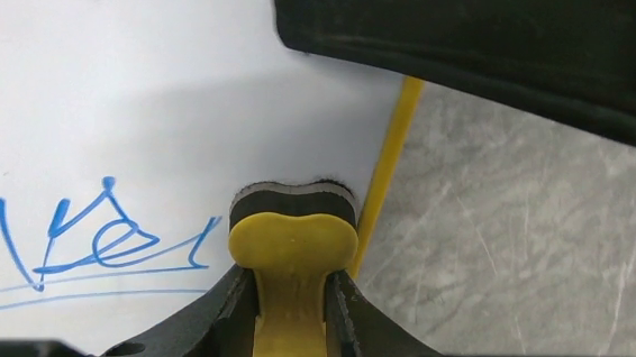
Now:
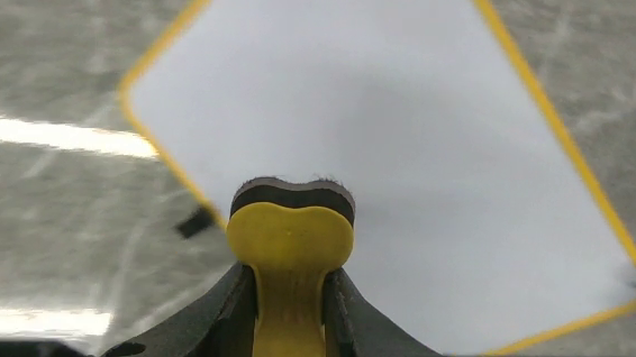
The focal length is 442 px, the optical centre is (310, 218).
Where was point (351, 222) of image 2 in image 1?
moved
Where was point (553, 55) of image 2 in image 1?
out of view
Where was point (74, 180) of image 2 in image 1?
out of view
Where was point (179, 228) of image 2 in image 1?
out of view
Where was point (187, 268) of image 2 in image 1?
out of view
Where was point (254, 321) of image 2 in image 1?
on the gripper
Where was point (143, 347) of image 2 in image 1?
on the gripper
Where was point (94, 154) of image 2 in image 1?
out of view
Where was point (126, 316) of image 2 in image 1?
out of view
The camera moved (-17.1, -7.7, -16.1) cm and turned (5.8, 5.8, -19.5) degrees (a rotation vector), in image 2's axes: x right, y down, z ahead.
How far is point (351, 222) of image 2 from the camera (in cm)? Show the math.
Match in image 1: it moved, so can't triangulate
Estimated depth ~ 12.9 cm
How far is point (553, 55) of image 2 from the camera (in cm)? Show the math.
Match in image 1: out of view, so can't triangulate
Estimated depth ~ 41.1 cm
